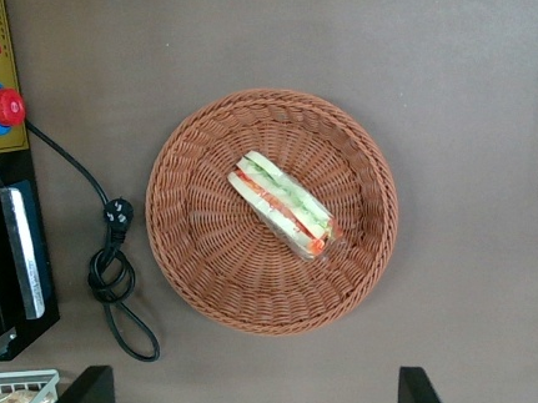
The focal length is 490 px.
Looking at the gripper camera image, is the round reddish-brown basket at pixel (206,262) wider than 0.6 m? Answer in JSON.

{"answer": false}

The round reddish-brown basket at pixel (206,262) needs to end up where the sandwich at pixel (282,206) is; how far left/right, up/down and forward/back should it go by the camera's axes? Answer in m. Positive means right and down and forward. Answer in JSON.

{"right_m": 0.100, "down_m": -0.069, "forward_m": -0.101}

